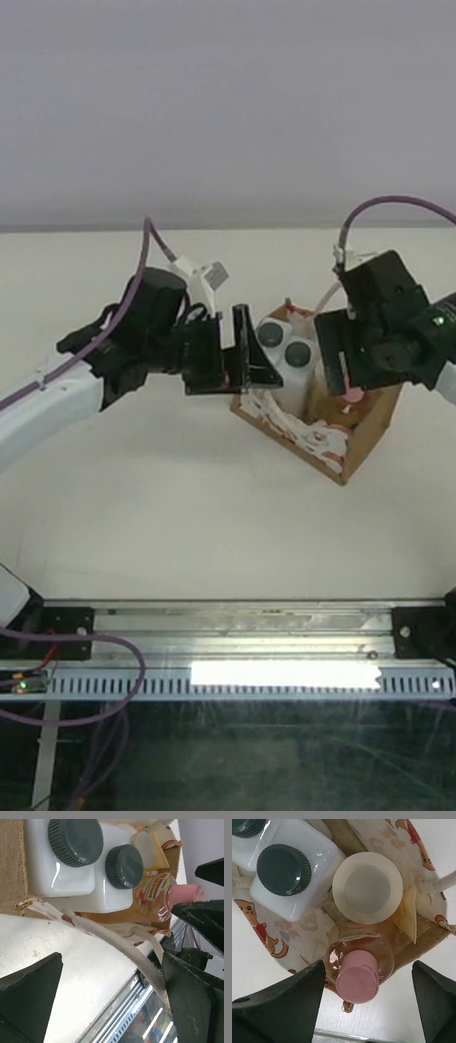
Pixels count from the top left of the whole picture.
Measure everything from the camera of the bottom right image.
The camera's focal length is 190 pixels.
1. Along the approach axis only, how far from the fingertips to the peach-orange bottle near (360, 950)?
~1.4 cm
